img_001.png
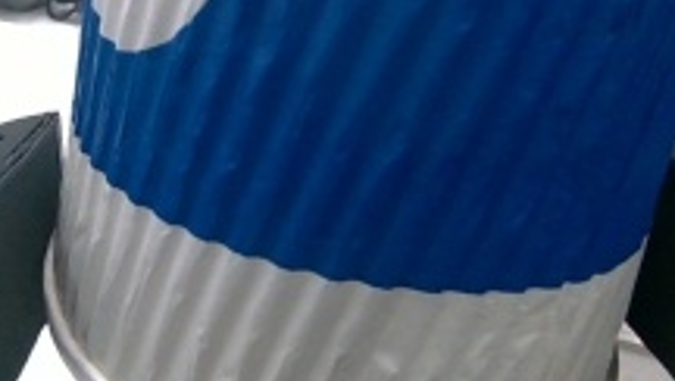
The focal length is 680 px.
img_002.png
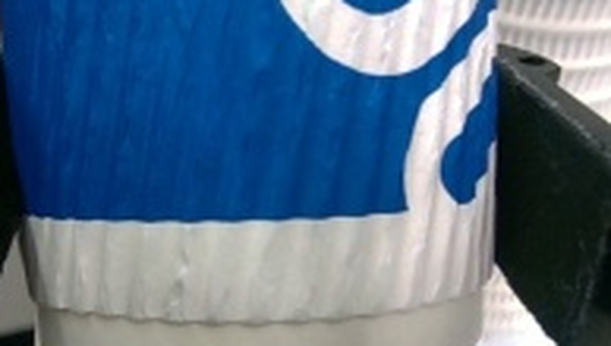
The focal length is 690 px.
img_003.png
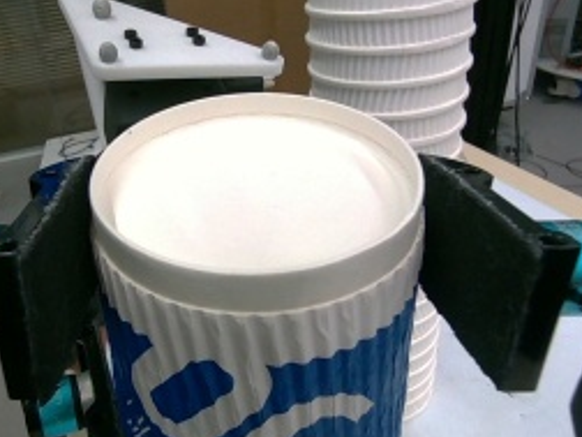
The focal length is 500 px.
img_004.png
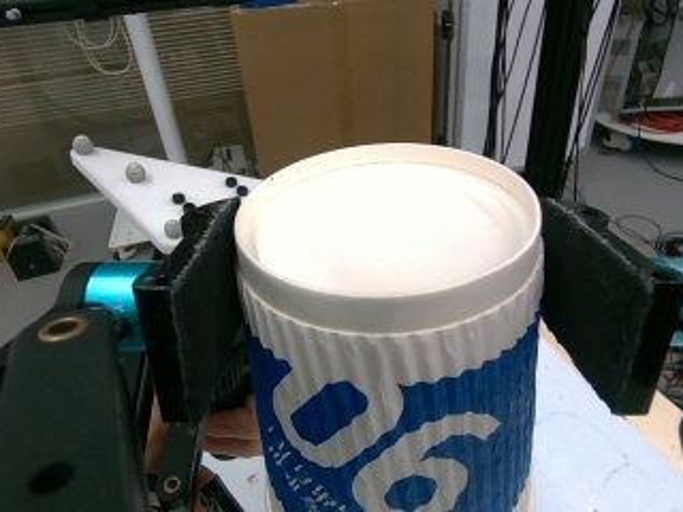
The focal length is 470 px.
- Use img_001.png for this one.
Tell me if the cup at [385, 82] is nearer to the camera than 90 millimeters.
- Yes.
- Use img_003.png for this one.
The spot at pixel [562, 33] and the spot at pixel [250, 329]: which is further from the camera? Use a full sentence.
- Of the spot at pixel [562, 33] and the spot at pixel [250, 329], the camera is farther from the spot at pixel [562, 33].
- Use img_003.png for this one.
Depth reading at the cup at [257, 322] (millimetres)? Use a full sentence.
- Measured from the camera, the cup at [257, 322] is 72 millimeters away.
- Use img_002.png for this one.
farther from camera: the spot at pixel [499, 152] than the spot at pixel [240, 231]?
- Yes.
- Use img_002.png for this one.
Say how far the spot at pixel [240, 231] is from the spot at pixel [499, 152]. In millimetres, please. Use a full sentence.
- The distance of the spot at pixel [240, 231] from the spot at pixel [499, 152] is about 43 millimeters.
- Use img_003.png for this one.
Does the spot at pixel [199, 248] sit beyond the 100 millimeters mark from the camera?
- No.
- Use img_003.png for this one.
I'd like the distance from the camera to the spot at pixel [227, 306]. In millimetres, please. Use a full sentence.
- The scene depth at the spot at pixel [227, 306] is 71 millimeters.
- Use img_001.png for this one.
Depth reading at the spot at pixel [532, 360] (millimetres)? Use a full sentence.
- From the lens, the spot at pixel [532, 360] is about 68 millimeters away.
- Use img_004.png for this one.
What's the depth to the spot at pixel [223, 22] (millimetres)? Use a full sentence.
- The camera sees the spot at pixel [223, 22] at a depth of 1972 millimeters.
